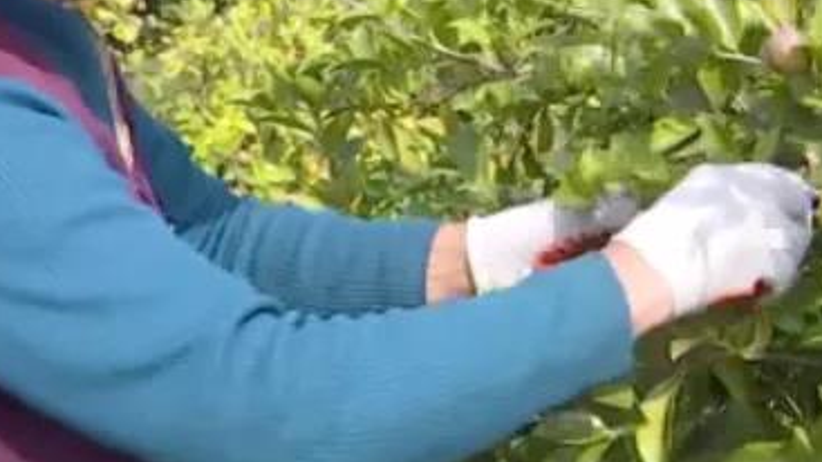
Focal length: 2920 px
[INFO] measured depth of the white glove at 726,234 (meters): 1.65
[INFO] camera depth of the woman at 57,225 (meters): 1.57
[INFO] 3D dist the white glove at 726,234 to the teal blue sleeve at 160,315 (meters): 0.32
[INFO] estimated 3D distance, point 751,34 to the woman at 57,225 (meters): 0.42
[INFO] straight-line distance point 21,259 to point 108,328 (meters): 0.06
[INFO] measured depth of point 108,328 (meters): 1.57
